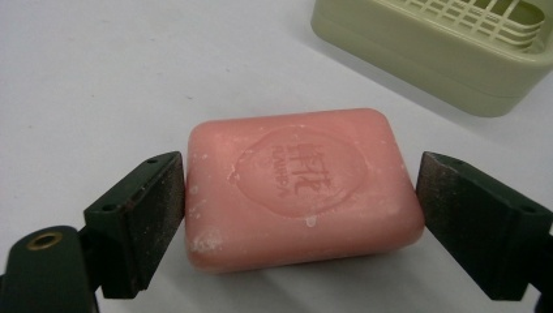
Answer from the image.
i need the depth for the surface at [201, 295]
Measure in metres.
0.100 meters

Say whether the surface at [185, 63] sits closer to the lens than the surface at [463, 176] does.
nope

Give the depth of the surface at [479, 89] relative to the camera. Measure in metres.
0.134 meters

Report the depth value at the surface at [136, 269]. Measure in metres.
0.066 meters

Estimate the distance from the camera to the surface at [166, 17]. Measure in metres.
0.179 meters

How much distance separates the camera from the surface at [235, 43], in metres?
0.168 meters

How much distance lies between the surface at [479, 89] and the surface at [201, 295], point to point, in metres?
0.151 meters

